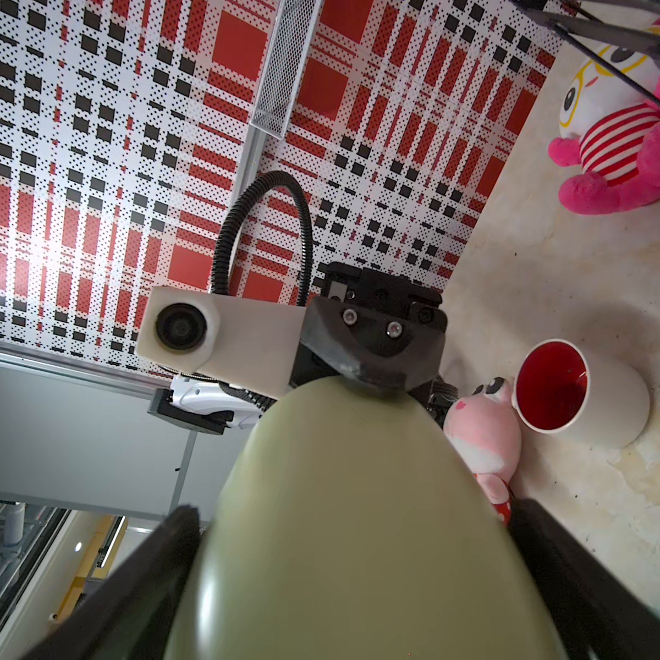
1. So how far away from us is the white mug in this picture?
~31.1 centimeters
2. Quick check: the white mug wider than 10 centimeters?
no
